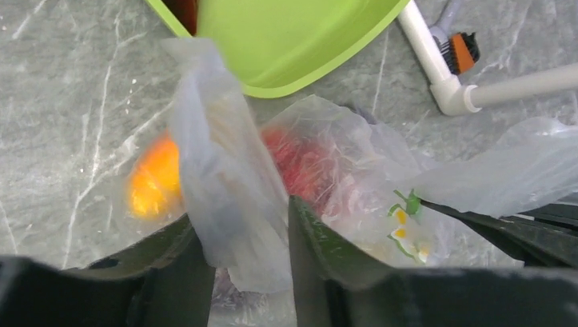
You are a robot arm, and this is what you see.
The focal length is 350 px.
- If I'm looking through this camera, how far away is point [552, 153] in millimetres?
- ~127 mm
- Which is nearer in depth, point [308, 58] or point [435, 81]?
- point [308, 58]
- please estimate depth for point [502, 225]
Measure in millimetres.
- ~179 mm
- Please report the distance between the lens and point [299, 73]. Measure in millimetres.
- ~320 mm
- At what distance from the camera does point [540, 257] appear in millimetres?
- ~191 mm
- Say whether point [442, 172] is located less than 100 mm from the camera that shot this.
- no
